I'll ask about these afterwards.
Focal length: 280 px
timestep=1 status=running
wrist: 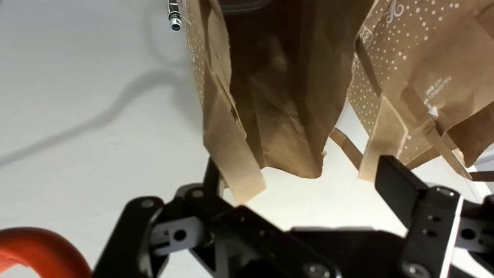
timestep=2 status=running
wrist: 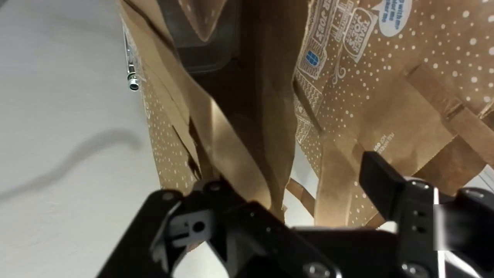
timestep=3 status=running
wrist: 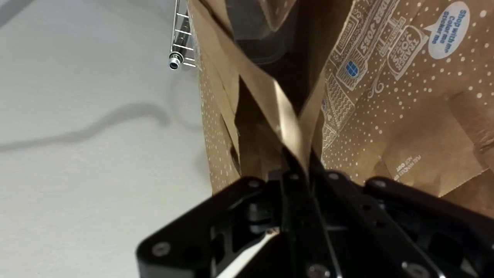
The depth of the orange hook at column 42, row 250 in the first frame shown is 112mm.
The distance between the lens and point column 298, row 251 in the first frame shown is 76mm.
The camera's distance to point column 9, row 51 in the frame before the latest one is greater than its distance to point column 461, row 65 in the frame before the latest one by 380mm.
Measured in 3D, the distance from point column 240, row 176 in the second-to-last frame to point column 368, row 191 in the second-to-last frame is 75mm.
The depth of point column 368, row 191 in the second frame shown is 160mm.
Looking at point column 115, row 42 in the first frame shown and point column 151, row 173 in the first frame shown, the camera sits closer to point column 151, row 173 in the first frame shown.
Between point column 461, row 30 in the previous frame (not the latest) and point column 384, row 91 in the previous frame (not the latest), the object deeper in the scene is point column 384, row 91 in the previous frame (not the latest).
